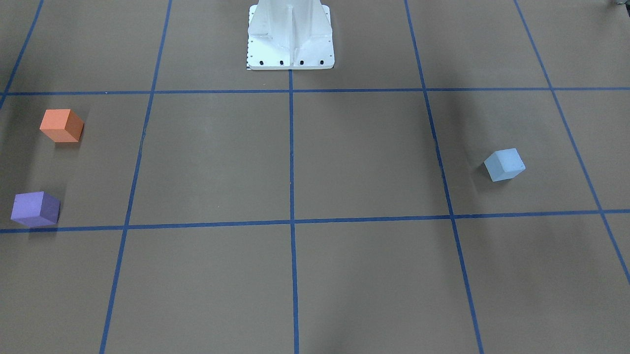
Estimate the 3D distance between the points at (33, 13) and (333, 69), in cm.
95.9
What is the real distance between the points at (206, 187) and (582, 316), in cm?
93.9
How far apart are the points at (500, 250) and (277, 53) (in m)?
0.822
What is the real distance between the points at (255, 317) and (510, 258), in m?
0.616
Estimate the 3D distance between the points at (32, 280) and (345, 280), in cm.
69.4
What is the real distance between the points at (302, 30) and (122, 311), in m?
0.860
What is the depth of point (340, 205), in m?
0.856
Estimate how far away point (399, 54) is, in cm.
107.6
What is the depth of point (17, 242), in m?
0.781
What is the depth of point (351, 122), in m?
0.962
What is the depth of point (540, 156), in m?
0.951
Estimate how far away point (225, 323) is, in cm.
73.3
